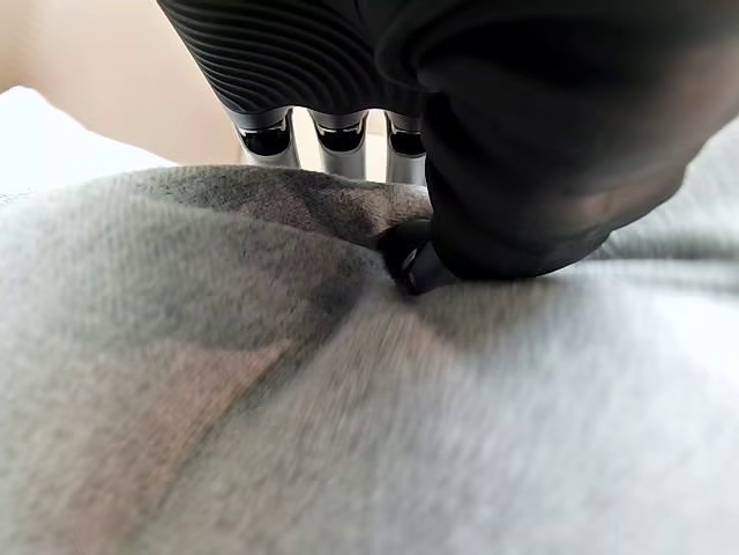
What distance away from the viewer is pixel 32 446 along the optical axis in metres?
0.072

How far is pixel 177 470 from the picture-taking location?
8.6cm

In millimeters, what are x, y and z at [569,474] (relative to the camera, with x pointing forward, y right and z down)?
(74, 40, 37)

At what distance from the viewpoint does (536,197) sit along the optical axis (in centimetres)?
6.0

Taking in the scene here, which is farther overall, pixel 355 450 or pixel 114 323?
pixel 114 323

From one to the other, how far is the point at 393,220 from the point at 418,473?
65 mm

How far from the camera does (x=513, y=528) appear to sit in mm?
70

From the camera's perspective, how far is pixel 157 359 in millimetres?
98

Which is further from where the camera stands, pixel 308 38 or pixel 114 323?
pixel 114 323

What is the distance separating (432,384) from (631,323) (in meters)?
0.047

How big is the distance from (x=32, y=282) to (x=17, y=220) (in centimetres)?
2.2

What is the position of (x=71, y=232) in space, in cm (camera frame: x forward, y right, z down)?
(10.6, -9.1, -1.9)

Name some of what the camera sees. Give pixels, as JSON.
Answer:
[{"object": "grey cloth", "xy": [348, 439]}]

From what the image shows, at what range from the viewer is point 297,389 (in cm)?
9.4

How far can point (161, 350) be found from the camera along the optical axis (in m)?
0.099

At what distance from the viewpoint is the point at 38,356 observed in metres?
0.090

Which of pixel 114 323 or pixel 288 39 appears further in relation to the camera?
pixel 114 323

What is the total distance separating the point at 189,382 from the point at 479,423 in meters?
0.075
